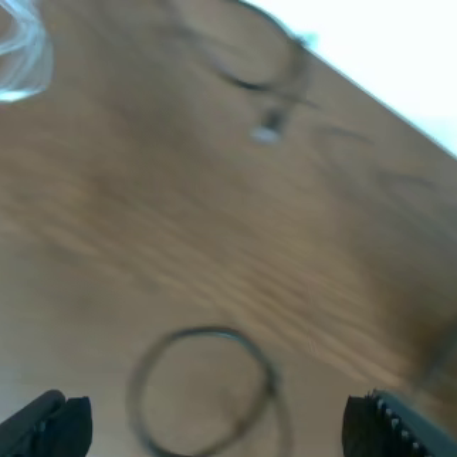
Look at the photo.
Query: How should I move, left or right, to get my gripper in line with the white coil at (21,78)?
(A) right (B) left
Result: (B)
Query: To aim at the white coil, must I shift up or down in what my camera sees?
(A) up (B) down
Result: (A)
Query: Forward gap along the gripper's axis between gripper tips and the white coil?
(A) 85 millimeters (B) 136 millimeters (C) 219 millimeters (D) 352 millimeters
Result: (D)
